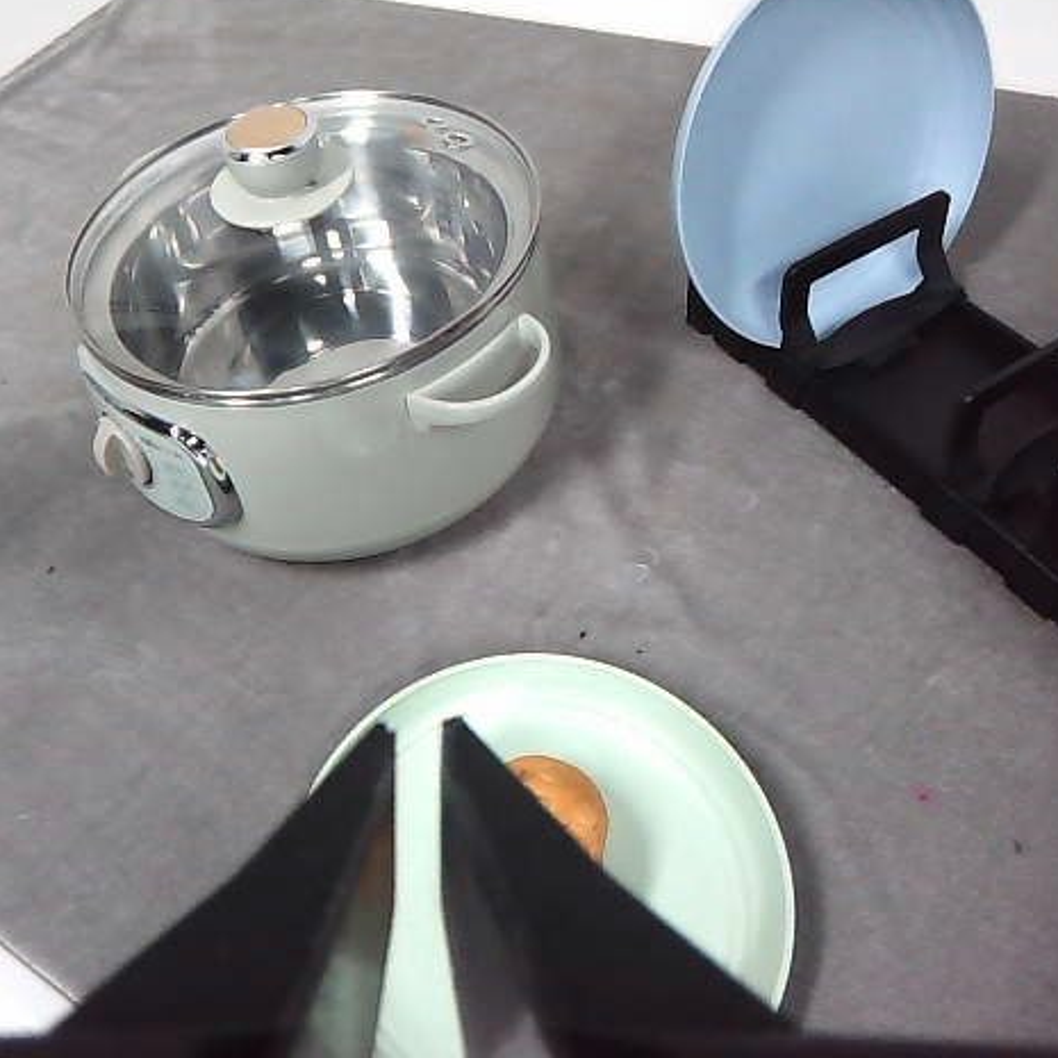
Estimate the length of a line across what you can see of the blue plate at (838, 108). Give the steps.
Physical span ≈ 18.8 cm
Edge pixels: (678, 221), (985, 39)
Span in pixels = sqrt((985 - 678)^2 + (221 - 39)^2) = 357 px
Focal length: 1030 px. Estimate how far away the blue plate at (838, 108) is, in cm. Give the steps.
Distance = focal length * physical span / span in pixels = 1030 * 18.8 / 357 = 54.2 cm
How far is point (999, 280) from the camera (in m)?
0.605
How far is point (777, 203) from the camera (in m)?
0.556
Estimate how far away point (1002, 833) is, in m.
0.415
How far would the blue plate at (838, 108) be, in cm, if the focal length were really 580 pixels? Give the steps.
Distance = focal length * physical span / span in pixels = 580 * 18.8 / 357 = 30.5 cm
